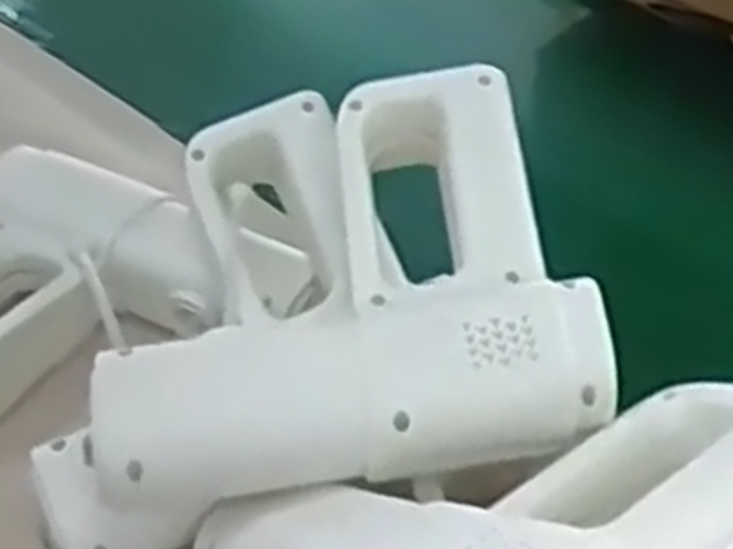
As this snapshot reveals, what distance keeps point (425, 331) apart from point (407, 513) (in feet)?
0.27

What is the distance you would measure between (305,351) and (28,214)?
0.772ft

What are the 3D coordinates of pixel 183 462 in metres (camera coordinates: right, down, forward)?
(-0.074, 0.075, 0.506)

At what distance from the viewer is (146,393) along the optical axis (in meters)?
0.51

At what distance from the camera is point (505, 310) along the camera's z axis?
0.52 m

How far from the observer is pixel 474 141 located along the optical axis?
0.57 m

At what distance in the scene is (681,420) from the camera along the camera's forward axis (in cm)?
51.4

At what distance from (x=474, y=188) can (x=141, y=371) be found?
169 millimetres

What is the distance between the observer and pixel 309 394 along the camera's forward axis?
1.686ft

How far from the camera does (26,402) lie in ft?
2.14

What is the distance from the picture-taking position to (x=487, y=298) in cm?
52.8

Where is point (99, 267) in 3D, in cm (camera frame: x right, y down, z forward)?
(-14.5, -0.4, 67.7)

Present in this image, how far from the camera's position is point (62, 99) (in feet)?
3.12

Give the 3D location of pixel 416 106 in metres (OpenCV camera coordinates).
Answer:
(0.024, -0.081, 0.595)

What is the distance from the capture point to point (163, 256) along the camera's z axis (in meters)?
0.69

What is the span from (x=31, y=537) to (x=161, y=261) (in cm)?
18.2

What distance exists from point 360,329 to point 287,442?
0.182ft
